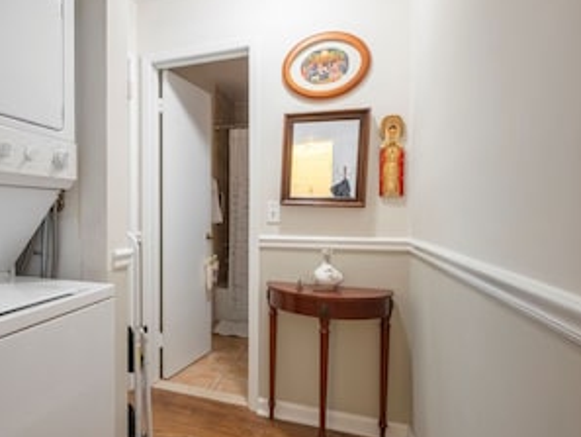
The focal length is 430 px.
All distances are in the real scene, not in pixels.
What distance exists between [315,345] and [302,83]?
1375 mm

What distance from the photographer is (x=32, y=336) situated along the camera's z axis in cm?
80

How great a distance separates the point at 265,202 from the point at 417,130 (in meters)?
0.80

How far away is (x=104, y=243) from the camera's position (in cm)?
129

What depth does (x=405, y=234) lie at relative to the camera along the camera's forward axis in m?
2.34

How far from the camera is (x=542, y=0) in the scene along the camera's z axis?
92 centimetres

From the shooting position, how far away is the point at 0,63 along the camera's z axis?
0.95m

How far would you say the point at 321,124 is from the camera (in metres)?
2.36

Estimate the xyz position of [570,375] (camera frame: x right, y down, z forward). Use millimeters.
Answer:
(408, 248, 774)

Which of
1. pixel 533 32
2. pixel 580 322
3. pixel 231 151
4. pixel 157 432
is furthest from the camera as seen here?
pixel 231 151

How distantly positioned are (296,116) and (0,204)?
1635 millimetres

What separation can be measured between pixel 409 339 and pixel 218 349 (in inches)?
64.8

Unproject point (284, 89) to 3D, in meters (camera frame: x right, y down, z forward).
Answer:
(-0.08, -0.67, 2.40)

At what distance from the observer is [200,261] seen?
10.2ft

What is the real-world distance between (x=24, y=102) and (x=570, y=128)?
3.77ft

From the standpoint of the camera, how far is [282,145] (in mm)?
2397

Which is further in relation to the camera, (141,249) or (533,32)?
(141,249)

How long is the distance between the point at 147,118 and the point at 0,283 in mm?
1603

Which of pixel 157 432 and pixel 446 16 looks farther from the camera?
pixel 157 432

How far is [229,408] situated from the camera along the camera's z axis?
2.38 m

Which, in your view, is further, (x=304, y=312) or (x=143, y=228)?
(x=143, y=228)

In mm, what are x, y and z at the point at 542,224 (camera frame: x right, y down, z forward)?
(414, 18, 888)

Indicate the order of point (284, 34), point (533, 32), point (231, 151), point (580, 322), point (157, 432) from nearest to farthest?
1. point (580, 322)
2. point (533, 32)
3. point (157, 432)
4. point (284, 34)
5. point (231, 151)
